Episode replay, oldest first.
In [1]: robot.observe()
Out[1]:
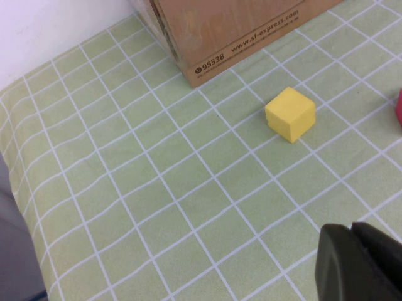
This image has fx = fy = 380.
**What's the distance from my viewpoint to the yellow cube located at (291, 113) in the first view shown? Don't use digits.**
thirty-eight centimetres

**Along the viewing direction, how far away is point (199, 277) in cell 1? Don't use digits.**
thirty-five centimetres

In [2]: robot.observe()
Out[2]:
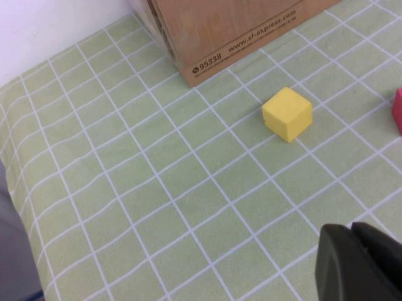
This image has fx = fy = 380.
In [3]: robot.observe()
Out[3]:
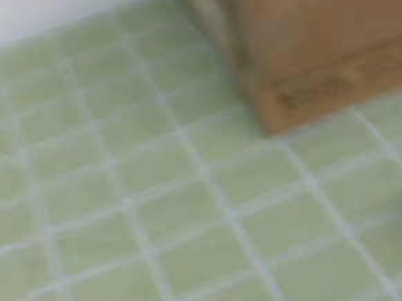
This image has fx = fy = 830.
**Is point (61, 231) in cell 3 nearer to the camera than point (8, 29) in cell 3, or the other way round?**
point (61, 231) in cell 3

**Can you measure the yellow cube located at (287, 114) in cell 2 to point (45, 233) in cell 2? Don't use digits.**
twenty-nine centimetres

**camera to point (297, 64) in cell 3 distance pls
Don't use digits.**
forty-six centimetres

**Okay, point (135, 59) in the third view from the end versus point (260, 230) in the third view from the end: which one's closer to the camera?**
point (260, 230) in the third view from the end

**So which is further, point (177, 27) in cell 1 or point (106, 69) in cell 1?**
point (106, 69) in cell 1

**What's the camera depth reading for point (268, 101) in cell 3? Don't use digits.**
forty-seven centimetres

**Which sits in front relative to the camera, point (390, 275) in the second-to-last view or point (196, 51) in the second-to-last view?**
point (390, 275) in the second-to-last view

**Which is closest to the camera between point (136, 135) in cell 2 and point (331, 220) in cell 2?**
point (331, 220) in cell 2

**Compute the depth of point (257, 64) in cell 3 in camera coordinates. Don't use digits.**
forty-five centimetres

